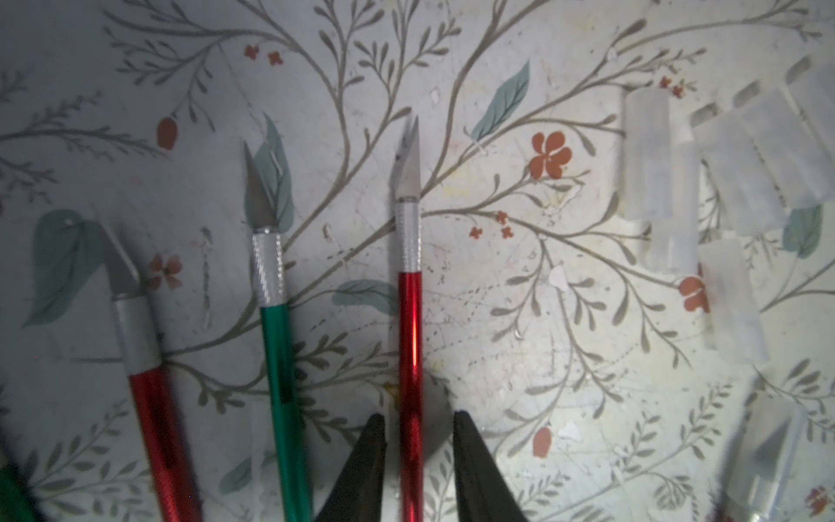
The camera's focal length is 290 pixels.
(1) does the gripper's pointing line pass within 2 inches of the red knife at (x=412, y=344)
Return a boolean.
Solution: true
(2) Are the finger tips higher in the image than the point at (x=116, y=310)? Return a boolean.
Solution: false
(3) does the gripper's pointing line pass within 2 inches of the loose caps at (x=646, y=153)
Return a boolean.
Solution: false
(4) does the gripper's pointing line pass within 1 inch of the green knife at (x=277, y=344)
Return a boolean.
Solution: false
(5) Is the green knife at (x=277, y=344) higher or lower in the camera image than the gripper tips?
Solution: higher
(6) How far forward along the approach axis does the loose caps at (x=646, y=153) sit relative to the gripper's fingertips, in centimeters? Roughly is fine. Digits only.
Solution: 4
